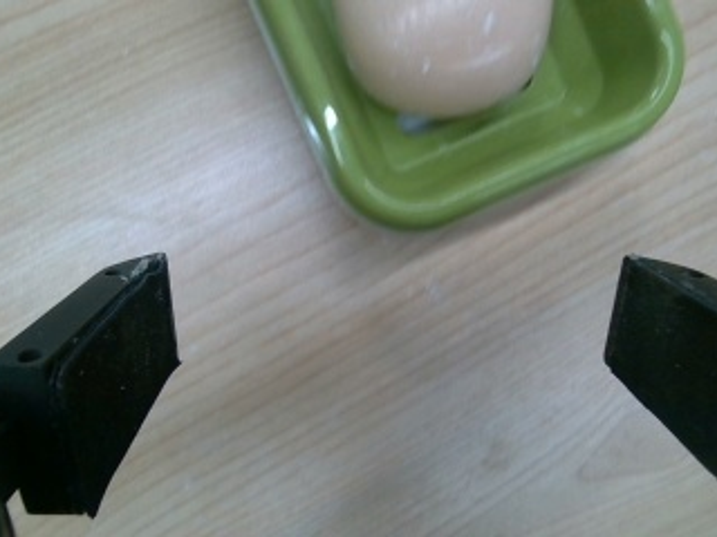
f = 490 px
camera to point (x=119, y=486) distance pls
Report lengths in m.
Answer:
0.152 meters
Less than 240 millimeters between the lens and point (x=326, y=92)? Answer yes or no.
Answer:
yes
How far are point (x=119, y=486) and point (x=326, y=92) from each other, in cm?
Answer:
13.7 centimeters
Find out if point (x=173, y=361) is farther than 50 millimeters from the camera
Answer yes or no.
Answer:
yes
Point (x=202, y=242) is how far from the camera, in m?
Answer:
0.152 meters
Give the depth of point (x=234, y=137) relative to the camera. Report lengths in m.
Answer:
0.150 meters
